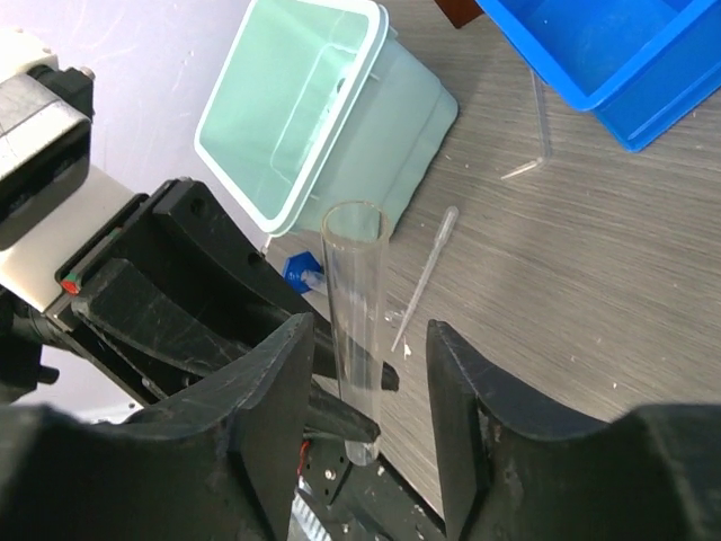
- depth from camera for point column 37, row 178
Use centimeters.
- About 15.2 cm.
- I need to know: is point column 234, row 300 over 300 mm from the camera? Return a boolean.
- False
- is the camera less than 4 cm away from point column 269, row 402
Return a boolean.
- False
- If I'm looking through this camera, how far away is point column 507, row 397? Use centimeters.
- About 8.3 cm.
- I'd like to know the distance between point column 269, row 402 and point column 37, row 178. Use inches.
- About 4.5 in.
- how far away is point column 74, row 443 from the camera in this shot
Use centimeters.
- About 3.9 cm.
